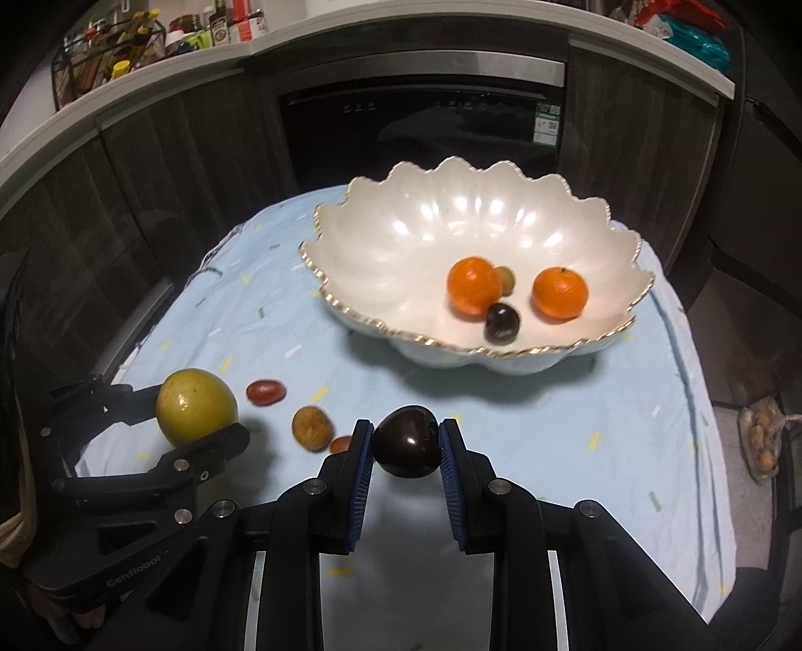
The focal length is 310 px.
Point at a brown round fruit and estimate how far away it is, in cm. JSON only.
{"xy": [311, 427], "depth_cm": 17.5}
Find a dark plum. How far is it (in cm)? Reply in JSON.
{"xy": [406, 441], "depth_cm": 10.8}
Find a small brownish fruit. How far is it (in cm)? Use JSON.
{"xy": [507, 278], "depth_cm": 23.9}
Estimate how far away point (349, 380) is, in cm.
21.9
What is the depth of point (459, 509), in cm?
7.5
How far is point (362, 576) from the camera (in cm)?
13.4
